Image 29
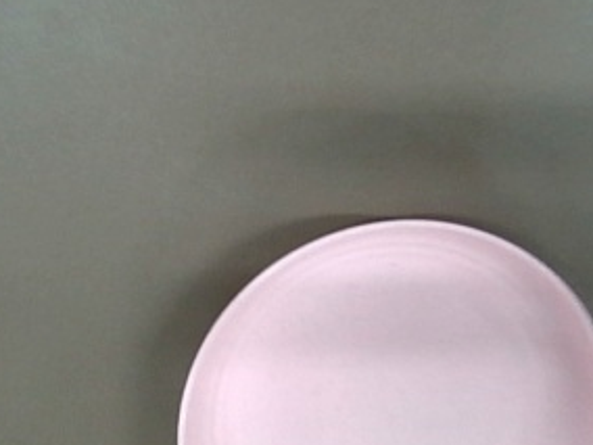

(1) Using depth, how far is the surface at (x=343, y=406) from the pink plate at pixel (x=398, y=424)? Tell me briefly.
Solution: About 2.9 cm apart.
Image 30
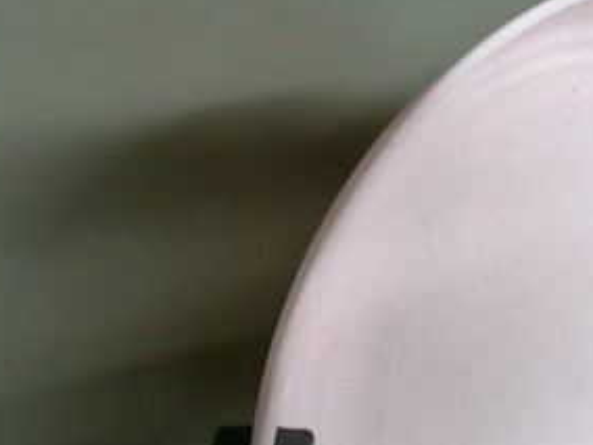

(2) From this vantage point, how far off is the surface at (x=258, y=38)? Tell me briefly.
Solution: Roughly 23.5 cm from the viewpoint.
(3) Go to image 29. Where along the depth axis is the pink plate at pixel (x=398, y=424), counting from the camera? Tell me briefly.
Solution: Close to 39.1 cm.
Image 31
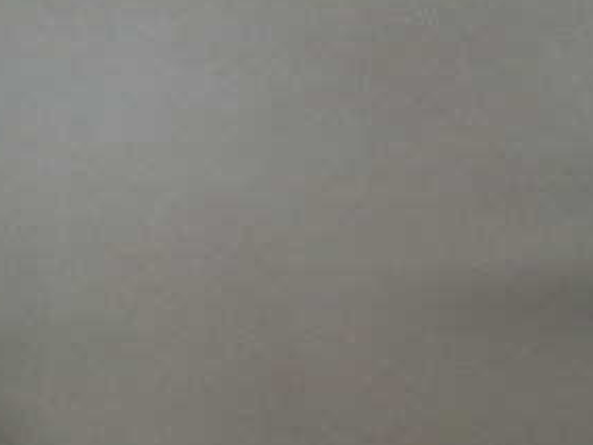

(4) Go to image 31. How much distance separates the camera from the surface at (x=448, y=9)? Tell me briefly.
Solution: Roughly 50.7 cm.
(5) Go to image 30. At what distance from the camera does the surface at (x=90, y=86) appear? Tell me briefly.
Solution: The surface at (x=90, y=86) sits about 22.0 cm away.
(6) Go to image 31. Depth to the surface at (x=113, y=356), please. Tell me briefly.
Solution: Somewhere near 56.2 cm.
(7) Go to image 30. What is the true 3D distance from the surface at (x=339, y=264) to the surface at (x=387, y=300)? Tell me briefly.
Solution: Roughly 1.7 cm in a straight line.
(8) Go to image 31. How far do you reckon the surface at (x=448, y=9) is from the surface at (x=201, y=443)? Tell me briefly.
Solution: My estimate is 33.4 cm.
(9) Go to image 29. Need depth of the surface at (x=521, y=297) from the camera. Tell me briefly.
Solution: 37.4 cm from the camera.
